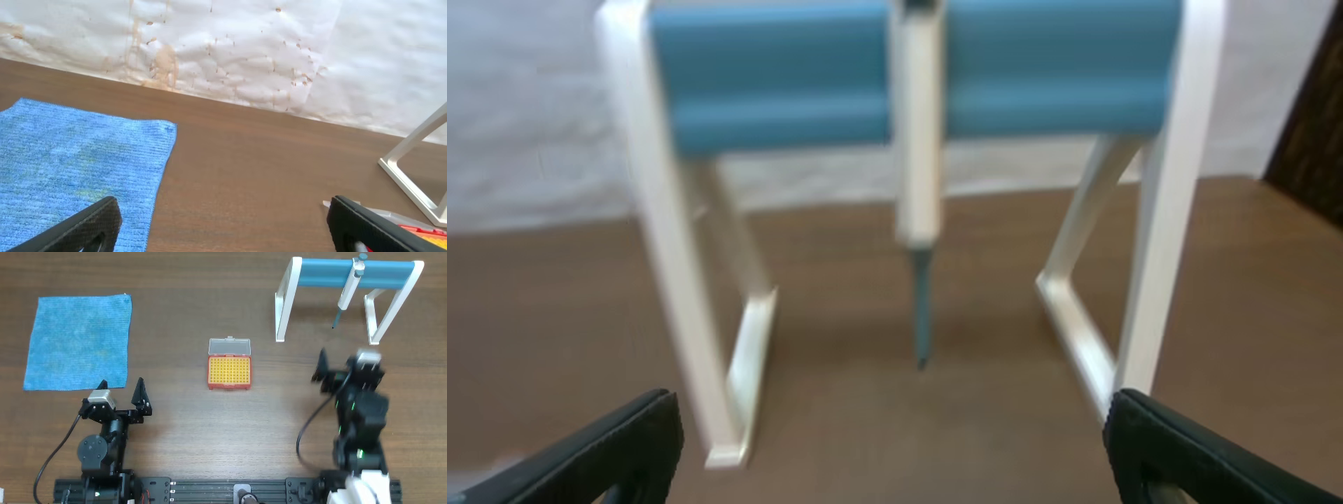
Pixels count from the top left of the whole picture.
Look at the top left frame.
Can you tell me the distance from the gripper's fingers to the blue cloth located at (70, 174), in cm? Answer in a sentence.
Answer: I'd put it at 28.8 centimetres.
